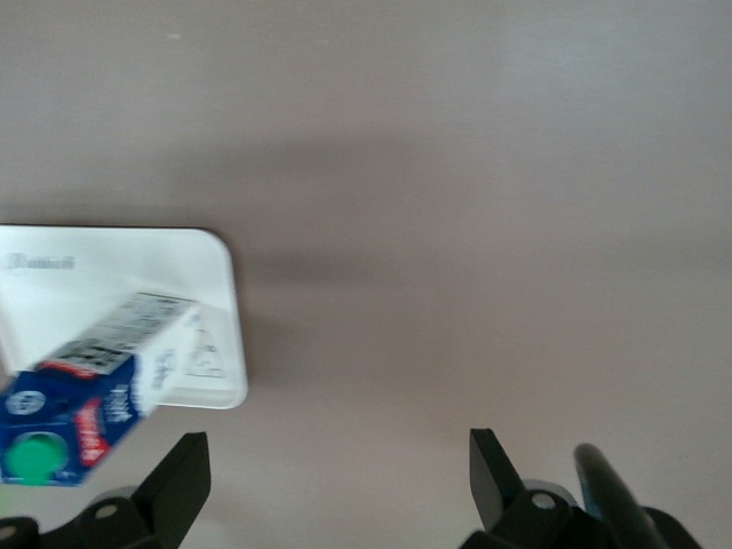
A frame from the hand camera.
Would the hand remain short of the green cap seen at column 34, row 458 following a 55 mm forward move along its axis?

yes

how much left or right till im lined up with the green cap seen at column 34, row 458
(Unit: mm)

left: 222 mm

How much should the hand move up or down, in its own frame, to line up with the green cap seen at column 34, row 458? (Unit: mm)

down: 84 mm

